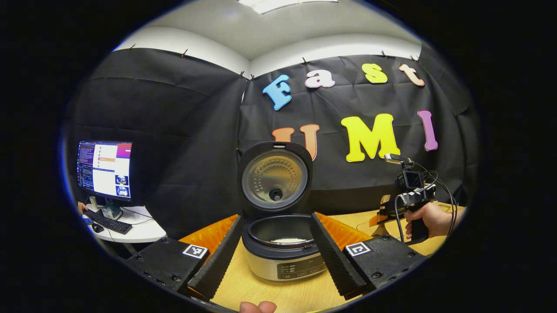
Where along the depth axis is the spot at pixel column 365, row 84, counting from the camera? 25 inches
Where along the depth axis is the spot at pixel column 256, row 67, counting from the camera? 61 inches
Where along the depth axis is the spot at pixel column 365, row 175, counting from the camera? 25 inches
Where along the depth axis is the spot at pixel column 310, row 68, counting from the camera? 34 inches
